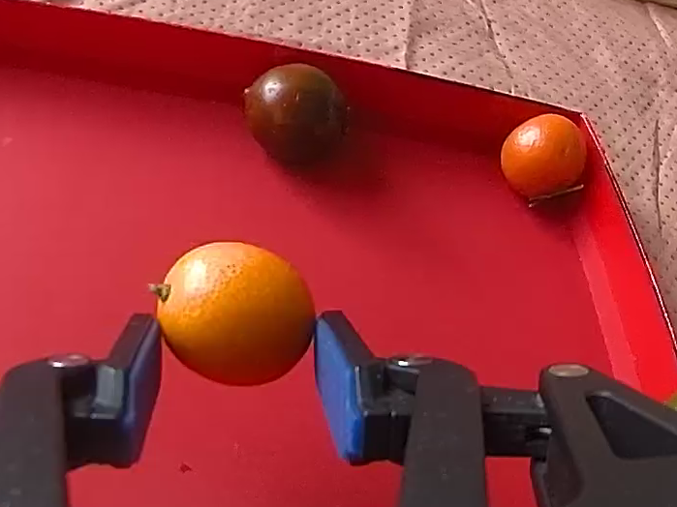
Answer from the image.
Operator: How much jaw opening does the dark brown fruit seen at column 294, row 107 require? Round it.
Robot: 0.04 meters
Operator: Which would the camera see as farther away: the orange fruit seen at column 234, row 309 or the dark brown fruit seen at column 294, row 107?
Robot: The dark brown fruit is further away.
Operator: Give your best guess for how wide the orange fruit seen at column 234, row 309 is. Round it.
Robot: Probably around 0.03 meters.
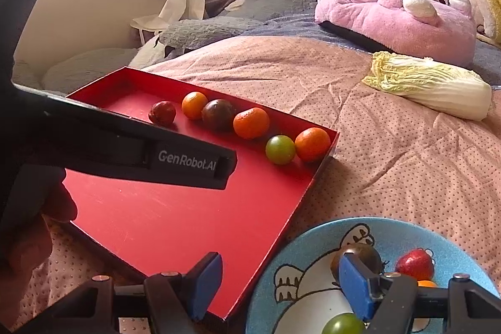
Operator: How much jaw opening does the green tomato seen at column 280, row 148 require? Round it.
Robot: 0.03 meters
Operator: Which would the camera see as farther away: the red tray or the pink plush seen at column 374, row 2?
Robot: The pink plush is further away.
